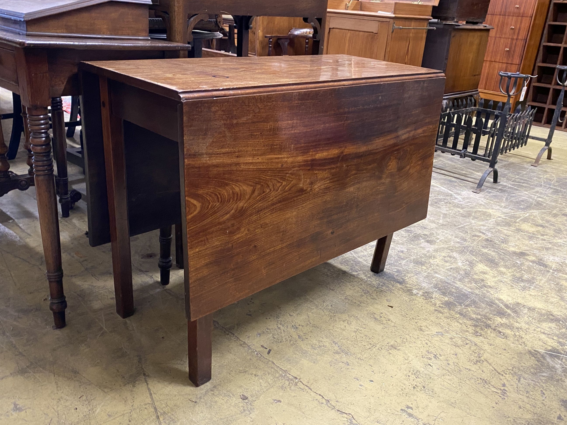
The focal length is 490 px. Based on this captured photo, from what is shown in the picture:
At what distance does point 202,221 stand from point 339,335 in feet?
2.30

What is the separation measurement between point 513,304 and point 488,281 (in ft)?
0.60

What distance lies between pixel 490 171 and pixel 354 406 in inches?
92.0

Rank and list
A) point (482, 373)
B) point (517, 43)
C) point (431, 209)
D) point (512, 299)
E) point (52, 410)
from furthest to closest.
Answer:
1. point (517, 43)
2. point (431, 209)
3. point (512, 299)
4. point (482, 373)
5. point (52, 410)

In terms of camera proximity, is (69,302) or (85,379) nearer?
(85,379)

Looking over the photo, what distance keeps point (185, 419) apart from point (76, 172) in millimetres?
2065

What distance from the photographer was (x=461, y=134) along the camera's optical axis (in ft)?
15.1

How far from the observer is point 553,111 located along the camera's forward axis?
5258 millimetres

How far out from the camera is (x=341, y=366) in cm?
146

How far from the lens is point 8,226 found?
2.20 m

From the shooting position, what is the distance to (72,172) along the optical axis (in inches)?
114

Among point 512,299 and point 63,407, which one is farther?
point 512,299

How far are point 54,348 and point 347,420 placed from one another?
86 cm

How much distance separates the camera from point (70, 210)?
7.90ft

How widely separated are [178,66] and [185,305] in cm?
66

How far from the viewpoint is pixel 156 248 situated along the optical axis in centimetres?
212

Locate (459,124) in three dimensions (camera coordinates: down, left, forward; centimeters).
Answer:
(-63, -126, 356)

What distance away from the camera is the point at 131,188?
1.57 metres

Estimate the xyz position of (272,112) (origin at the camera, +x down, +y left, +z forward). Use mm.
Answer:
(-247, 27, 1231)

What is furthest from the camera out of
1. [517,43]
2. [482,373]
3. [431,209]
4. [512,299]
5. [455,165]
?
[517,43]

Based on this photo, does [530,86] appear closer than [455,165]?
No

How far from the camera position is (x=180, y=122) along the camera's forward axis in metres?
1.06

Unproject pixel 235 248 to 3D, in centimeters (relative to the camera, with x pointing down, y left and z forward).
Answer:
(9, 12, 126)
